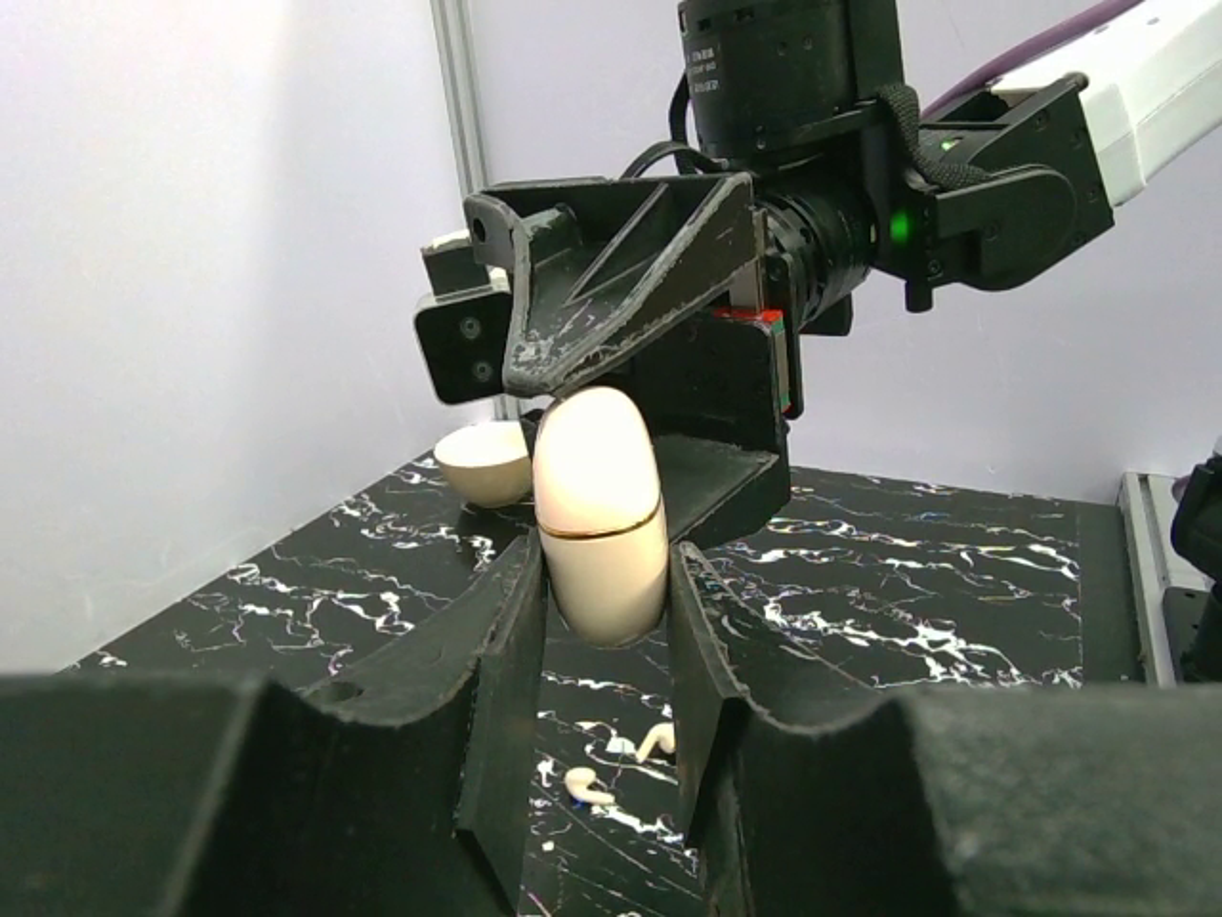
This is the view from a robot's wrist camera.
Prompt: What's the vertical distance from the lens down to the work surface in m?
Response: 0.358 m.

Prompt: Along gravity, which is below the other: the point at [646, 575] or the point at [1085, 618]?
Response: The point at [1085, 618].

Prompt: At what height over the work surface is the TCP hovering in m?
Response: 0.278 m.

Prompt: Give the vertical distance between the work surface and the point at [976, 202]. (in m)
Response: 0.322 m.

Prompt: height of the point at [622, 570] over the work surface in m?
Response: 0.288 m.

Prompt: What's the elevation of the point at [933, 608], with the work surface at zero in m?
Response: 0.000 m.

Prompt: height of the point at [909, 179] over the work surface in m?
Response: 0.330 m.

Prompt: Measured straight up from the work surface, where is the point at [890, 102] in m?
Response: 0.355 m.

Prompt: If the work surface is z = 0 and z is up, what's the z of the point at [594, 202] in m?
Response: 0.337 m.

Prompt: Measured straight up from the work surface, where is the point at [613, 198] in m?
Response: 0.338 m.

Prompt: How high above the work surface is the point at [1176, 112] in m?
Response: 0.343 m.

